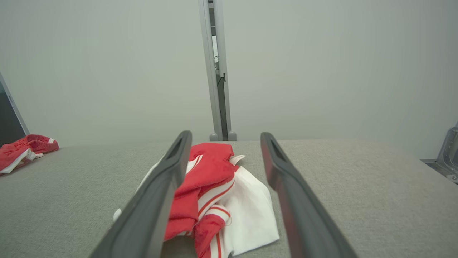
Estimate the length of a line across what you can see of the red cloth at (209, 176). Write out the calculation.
True span ≈ 15.0 cm
Edges: (193, 236), (219, 143)
Apparent span = √((219 − 193)² + (236 − 143)²) = 97 px
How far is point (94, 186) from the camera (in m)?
0.320
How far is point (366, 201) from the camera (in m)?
0.242
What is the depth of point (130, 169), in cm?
36.2
